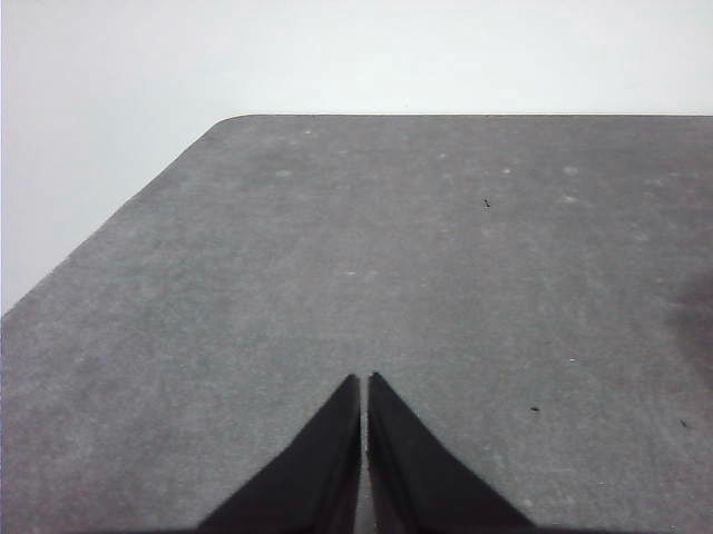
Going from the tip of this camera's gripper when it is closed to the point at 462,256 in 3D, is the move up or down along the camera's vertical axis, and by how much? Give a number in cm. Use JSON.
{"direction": "up", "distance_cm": 3.8}

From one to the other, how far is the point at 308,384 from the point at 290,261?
13.1cm

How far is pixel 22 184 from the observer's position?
0.78m

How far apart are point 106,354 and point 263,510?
0.28 meters

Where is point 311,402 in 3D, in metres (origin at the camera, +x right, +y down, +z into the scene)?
(-0.029, 0.073, 0.273)

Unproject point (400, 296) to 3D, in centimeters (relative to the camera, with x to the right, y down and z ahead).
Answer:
(2.5, 2.0, 35.0)

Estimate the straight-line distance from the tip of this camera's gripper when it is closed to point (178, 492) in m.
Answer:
0.15

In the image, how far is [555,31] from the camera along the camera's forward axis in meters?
0.63

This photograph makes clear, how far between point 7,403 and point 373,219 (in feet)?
0.95

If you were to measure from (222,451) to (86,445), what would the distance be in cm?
6.9

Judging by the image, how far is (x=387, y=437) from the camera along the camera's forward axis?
0.09 metres

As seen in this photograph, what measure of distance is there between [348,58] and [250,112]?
0.16 meters

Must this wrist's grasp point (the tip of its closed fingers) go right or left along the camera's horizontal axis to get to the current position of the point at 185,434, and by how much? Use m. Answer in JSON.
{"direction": "left", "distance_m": 0.092}

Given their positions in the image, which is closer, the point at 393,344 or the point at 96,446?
the point at 96,446

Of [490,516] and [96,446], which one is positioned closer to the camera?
[490,516]

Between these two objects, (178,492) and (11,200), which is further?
(11,200)

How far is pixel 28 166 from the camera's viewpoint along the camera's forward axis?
0.76 m

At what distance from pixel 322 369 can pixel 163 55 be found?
22.32 inches

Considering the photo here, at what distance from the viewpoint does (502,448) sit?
245 mm

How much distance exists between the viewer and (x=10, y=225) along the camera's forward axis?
0.81 metres

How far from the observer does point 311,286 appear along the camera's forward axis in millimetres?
363

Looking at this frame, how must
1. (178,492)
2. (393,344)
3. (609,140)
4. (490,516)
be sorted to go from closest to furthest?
(490,516), (178,492), (393,344), (609,140)

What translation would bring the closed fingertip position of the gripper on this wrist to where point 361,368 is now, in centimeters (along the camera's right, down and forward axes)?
(-0.3, 2.9, 16.9)

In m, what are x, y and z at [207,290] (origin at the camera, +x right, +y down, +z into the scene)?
(-0.112, 0.017, 0.362)

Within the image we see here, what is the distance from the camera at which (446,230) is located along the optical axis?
427mm

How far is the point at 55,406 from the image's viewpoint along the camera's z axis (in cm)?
27.5

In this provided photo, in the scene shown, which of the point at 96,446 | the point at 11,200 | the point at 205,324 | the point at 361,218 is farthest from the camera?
the point at 11,200
